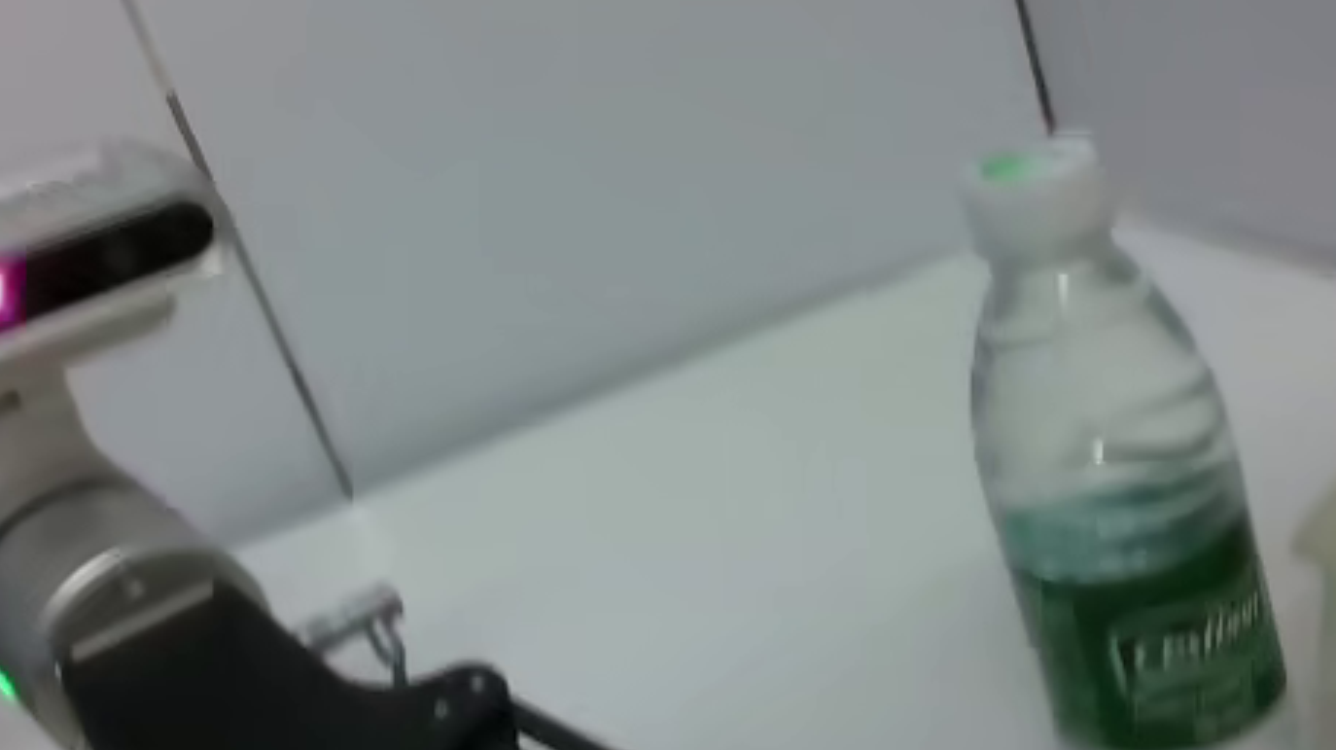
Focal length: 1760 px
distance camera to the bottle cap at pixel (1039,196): 38.8 cm
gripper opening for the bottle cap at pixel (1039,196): 3.1 cm
